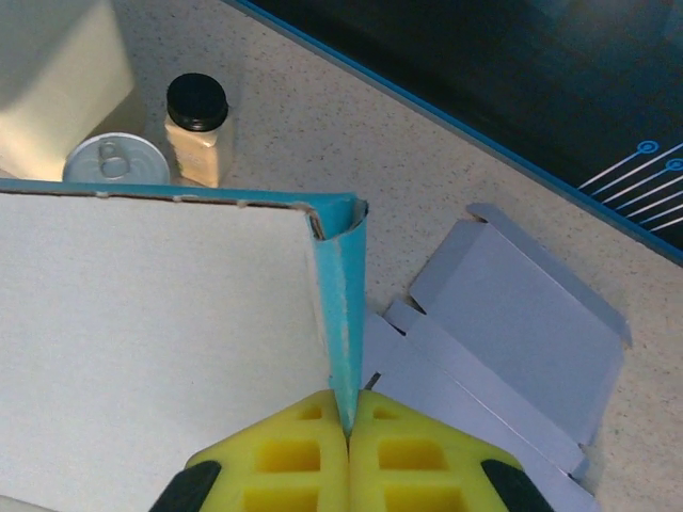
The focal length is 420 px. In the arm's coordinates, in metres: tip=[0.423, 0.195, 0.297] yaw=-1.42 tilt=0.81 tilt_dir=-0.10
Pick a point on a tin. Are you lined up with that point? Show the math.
Tin: pixel (115, 160)
Spot straight below the gripper: (264, 402)
Offset right in the picture ≈ -0.128 m
Offset up in the picture ≈ 0.178 m
Picture right, in the arm's axes = (cos(yaw), sin(yaw)) = (cos(-1.42), sin(-1.42)) = (0.150, -0.989)
Picture up, in the arm's axes = (-sin(yaw), cos(yaw)) = (0.989, 0.150)
Move = offset right × picture right + offset up × picture up = -0.128 × (0.150, -0.989) + 0.178 × (0.989, 0.150) = (0.157, 0.153) m
Goal = tip + move = (0.423, 0.195) + (0.157, 0.153) = (0.580, 0.348) m
Distance to move = √(0.157² + 0.153²) = 0.219 m
Lined up (within 0.02 m)? 0.219 ≥ 0.02, so no
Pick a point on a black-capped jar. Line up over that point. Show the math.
Black-capped jar: pixel (197, 128)
Spot straight below the gripper: (264, 402)
Offset right in the picture ≈ -0.066 m
Offset up in the picture ≈ 0.192 m
Picture right, in the arm's axes = (cos(yaw), sin(yaw)) = (cos(-1.42), sin(-1.42)) = (0.150, -0.989)
Picture up, in the arm's axes = (-sin(yaw), cos(yaw)) = (0.989, 0.150)
Move = offset right × picture right + offset up × picture up = -0.066 × (0.150, -0.989) + 0.192 × (0.989, 0.150) = (0.180, 0.094) m
Goal = tip + move = (0.423, 0.195) + (0.180, 0.094) = (0.603, 0.289) m
Distance to move = √(0.180² + 0.094²) = 0.203 m
Lined up before the move (within 0.02 m)? 0.203 ≥ 0.02, so no
